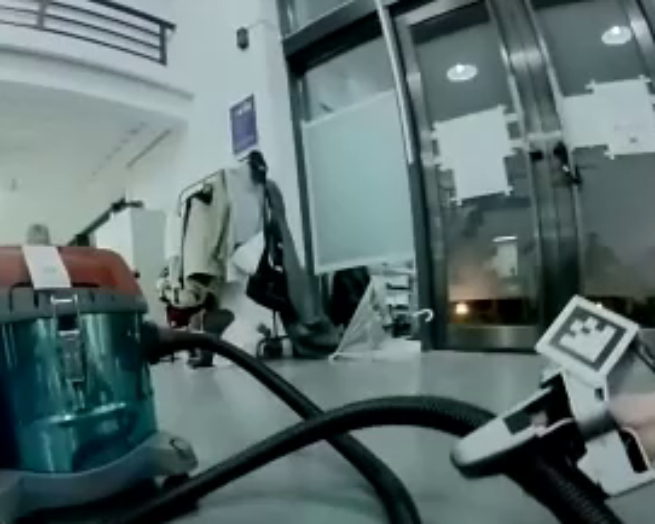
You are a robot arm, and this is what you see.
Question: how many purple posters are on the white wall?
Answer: there is one purple poster on the wall.

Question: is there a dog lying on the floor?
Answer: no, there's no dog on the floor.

Question: Which is nearest the camera out of the point at <455, 288> and the point at <172, 315>?
Answer: the point at <455, 288>

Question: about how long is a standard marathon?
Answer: about 42 kilometres

Question: Where along the depth axis is the point at <298, 90>, counting from the camera, in m?
Answer: about 3.43 m

Question: If I'm looking through this camera, how far away is the vacuum cleaner at <51, 377>, in m?
Answer: about 0.39 m

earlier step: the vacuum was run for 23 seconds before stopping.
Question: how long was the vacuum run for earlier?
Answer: it was run for 23 seconds.

Question: Are the camera and the point at <520, 136> more than 5 m apart?
Answer: no

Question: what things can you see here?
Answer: a vacuum with a hose, a clothes rack, glass doors, a wall poster, a railing

